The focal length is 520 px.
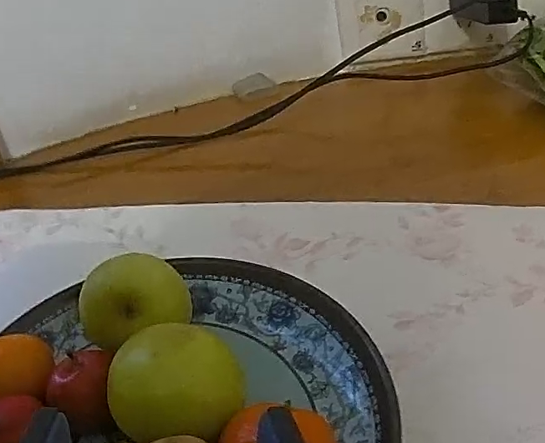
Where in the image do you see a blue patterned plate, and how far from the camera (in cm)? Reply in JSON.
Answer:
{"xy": [366, 379], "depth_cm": 17.4}

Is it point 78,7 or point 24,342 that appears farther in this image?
point 78,7

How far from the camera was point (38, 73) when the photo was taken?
408 mm

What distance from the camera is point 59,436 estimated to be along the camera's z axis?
9.7 cm

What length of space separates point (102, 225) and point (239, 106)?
0.597 ft

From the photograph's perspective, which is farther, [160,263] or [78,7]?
[78,7]

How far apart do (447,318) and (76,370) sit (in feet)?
0.502

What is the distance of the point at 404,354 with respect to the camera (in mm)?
199

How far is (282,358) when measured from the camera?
0.196 m

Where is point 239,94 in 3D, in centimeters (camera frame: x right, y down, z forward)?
(-2.7, -11.6, 46.3)

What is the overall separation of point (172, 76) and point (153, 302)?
31.5 centimetres

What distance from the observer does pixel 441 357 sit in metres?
0.196

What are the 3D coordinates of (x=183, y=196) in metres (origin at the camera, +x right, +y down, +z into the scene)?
(-0.058, -0.017, 0.334)

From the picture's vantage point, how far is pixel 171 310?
0.185 metres

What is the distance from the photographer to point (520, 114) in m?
0.378

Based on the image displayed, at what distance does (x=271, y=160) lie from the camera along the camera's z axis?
14.06 inches

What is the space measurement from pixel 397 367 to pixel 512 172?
0.185 meters

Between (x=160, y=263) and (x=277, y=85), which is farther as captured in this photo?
(x=277, y=85)
